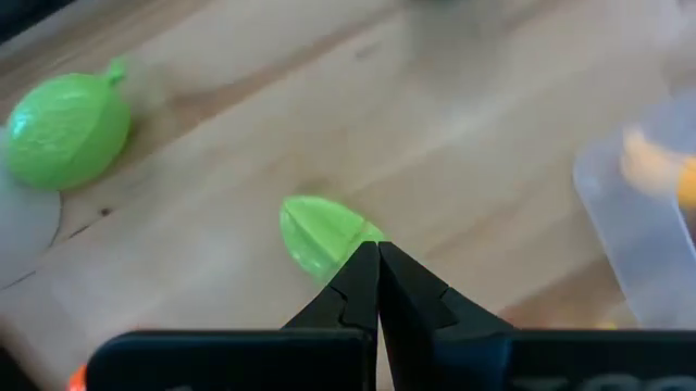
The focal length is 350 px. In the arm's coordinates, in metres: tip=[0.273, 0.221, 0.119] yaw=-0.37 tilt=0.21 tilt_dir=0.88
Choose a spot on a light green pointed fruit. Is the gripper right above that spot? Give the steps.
Light green pointed fruit: pixel (324, 229)
Spot straight below the gripper: (352, 197)
Error right in the image ≈ -0.020 m
Error up in the image ≈ -0.016 m
Image right, in the arm's axes = (cos(yaw), sin(yaw)) = (cos(-0.37), sin(-0.37)) = (0.932, -0.362)
Image up, in the arm's axes = (-sin(yaw), cos(yaw)) = (0.362, 0.932)
Move = error right * image right + error up * image up = -0.020 * (0.932, -0.362) + (-0.016) * (0.362, 0.932) = (-0.024, -0.008) m
New position = tip + move = (0.273, 0.221) + (-0.024, -0.008) = (0.249, 0.213) m
Distance to move = sqrt((-0.024)^2 + (-0.008)^2) = 0.025 m
Lined up (within 0.02 m)? 0.025 >= 0.02, so no
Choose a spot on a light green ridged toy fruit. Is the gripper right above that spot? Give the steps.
Light green ridged toy fruit: pixel (69, 125)
Spot straight below the gripper: (352, 197)
Error right in the image ≈ -0.157 m
Error up in the image ≈ 0.048 m
Image right, in the arm's axes = (cos(yaw), sin(yaw)) = (cos(-0.37), sin(-0.37)) = (0.932, -0.362)
Image up, in the arm's axes = (-sin(yaw), cos(yaw)) = (0.362, 0.932)
Move = error right * image right + error up * image up = -0.157 * (0.932, -0.362) + 0.048 * (0.362, 0.932) = (-0.129, 0.102) m
New position = tip + move = (0.273, 0.221) + (-0.129, 0.102) = (0.144, 0.323) m
Distance to move = sqrt((-0.129)^2 + 0.102^2) = 0.164 m
Lined up (within 0.02 m)? 0.164 >= 0.02, so no
